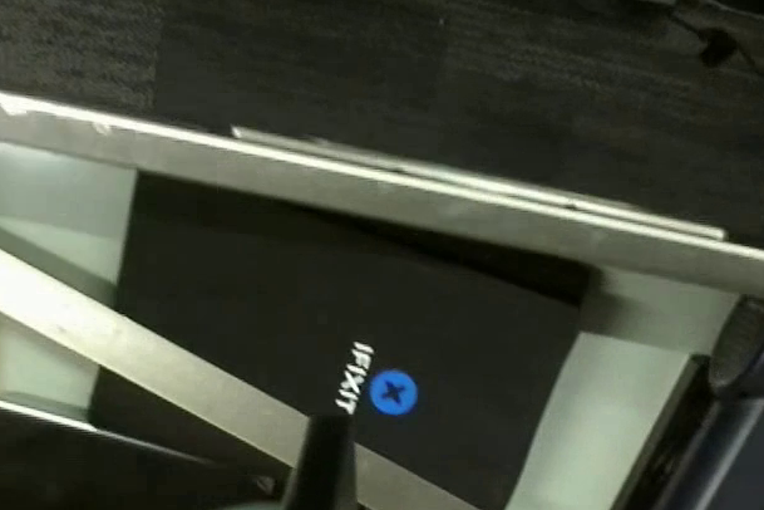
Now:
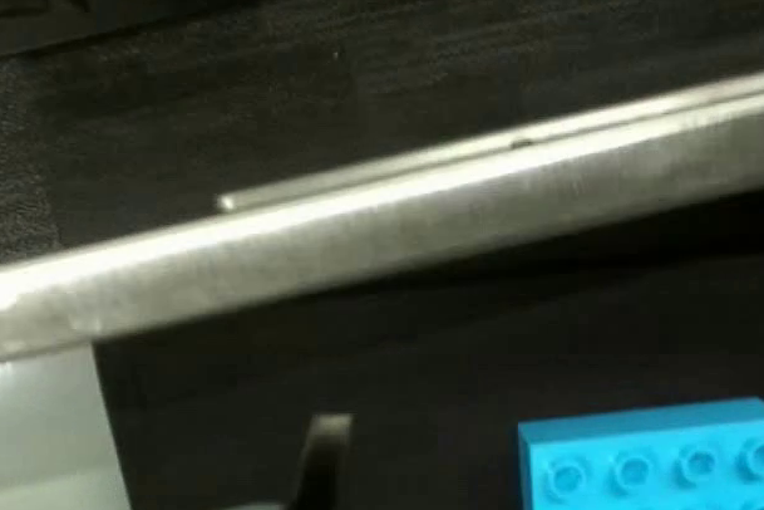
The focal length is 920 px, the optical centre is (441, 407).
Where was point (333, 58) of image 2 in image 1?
[438, 23]
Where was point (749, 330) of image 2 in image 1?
[509, 329]
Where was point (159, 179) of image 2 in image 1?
[256, 56]
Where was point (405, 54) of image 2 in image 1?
[497, 47]
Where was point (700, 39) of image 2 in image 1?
[738, 143]
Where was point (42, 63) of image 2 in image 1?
out of view
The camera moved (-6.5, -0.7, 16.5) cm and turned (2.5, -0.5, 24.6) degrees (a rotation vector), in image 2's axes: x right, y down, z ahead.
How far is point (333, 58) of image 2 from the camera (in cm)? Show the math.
Same point in image 1: (438, 23)
Lens distortion: small
Corrected for the turn = (438, 23) rotated by (-2.5, 0.5, -24.6) degrees = (297, 102)
Disparity in y = 102 - 58 = 44 px
Pixels from centre = 102 - 407 = -305 px
Depth = (focal length × move down - pixels from centre × move ahead) / disparity = (920 × (-0.7) - (-305) × 16.5) / 44 = (-644 - (-5032.5)) / 44 = 4388.5 / 44 = 99.7 cm
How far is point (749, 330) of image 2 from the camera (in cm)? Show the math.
Same point in image 1: (509, 329)
Lens distortion: small
Corrected for the turn = (509, 329) rotated by (-2.5, 0.5, -24.6) degrees = (487, 345)
Disparity in x = 487 - 749 = -262 px
Pixels from centre = 487 - 441 = 46 px
Depth = (focal length × move right - pixels from centre × move ahead) / disparity = (920 × (-6.5) - 46 × 16.5) / (-262) = (-5980 - 759) / (-262) = -6739 / (-262) = 25.7 cm
